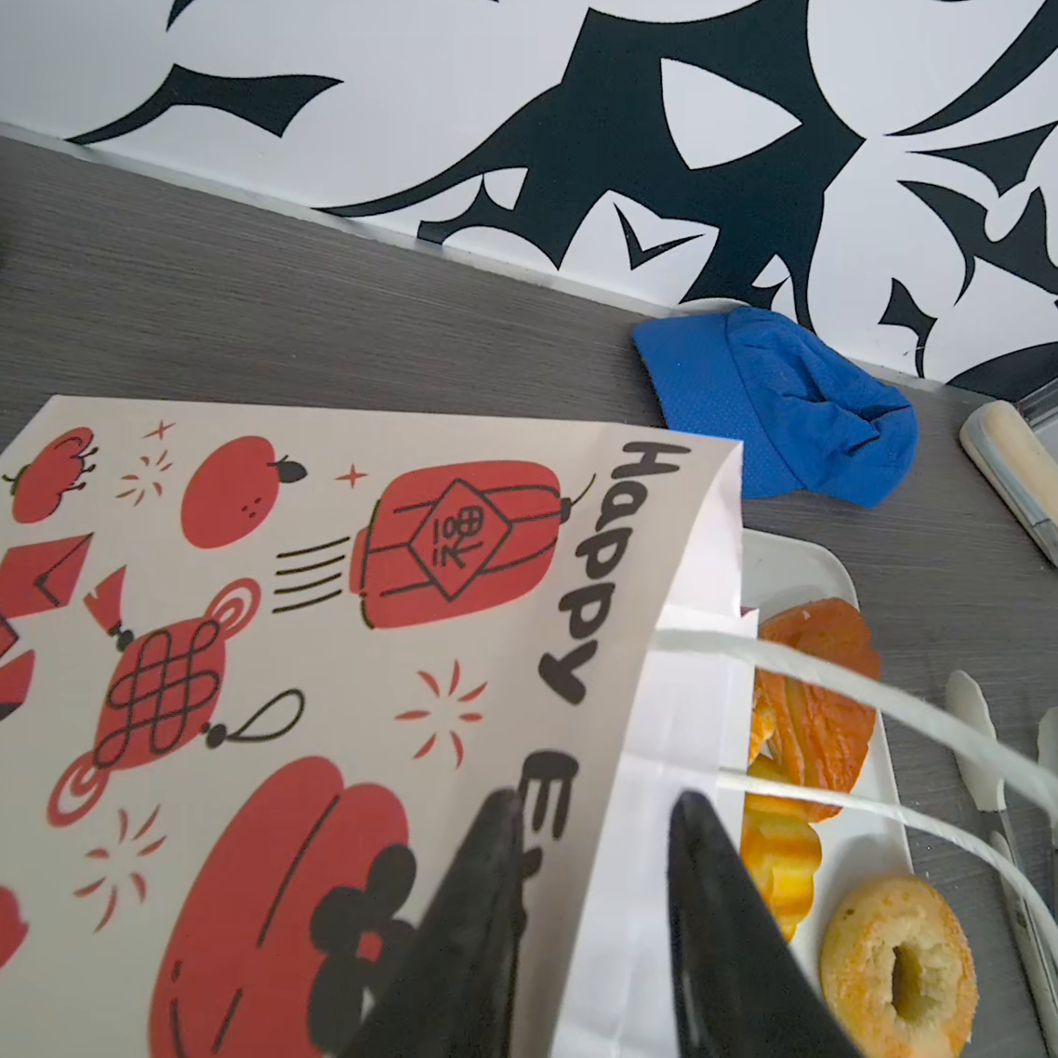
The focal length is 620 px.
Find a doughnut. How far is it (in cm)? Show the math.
Position in the image: (898, 971)
Endpoints: (820, 966), (972, 966)
Size in pixels = 972 − 820 = 152 px
Actual size ≈ 8.7 cm
Distance from the camera = focal length × actual size / size in pixels = 620 × 8.7 / 152 = 35.5 cm
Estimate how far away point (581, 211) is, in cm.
49.6
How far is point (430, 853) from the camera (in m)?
0.081
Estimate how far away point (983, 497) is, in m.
0.644
